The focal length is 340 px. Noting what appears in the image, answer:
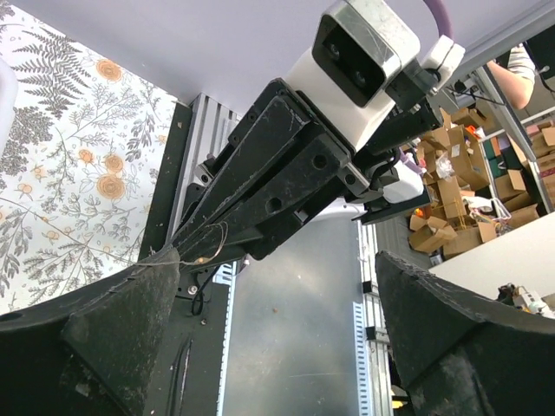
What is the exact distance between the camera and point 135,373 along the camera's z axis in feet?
0.343

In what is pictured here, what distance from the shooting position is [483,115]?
385.9 centimetres

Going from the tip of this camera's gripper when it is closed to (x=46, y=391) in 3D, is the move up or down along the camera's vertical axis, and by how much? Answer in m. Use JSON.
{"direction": "down", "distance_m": 0.017}

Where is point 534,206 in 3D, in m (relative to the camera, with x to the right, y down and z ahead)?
(2.297, -0.041, 3.001)

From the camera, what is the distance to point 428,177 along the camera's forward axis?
10.698 feet

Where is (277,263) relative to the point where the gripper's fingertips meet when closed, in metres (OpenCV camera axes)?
(-0.001, 0.084, 0.528)

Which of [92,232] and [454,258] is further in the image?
[454,258]

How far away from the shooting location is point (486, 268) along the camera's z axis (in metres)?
2.638

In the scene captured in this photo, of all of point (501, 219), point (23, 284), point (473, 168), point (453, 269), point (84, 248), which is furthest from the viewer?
point (473, 168)

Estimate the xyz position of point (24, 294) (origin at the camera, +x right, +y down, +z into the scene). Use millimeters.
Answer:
(-300, 98, 394)

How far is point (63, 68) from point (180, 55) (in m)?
0.196

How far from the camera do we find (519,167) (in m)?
3.233

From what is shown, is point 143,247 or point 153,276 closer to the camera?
point 153,276

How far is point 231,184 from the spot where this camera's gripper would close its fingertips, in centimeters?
5.6

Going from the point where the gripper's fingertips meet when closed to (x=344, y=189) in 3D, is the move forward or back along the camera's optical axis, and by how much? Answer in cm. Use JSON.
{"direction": "forward", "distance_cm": 6.3}

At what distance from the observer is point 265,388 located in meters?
0.564

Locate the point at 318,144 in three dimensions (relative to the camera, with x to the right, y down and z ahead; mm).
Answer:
(20, -34, 173)

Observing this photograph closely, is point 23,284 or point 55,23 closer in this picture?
point 23,284

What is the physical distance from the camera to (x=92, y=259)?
1.497 ft

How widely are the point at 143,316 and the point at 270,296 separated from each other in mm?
542

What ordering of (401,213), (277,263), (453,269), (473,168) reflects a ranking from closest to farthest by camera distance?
1. (401,213)
2. (277,263)
3. (453,269)
4. (473,168)

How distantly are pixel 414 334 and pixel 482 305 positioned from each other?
0.026 meters

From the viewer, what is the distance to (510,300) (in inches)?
37.06

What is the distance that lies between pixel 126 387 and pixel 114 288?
0.100 feet

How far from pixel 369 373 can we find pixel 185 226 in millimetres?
723

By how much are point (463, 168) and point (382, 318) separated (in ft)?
9.768

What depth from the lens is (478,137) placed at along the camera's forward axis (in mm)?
3657
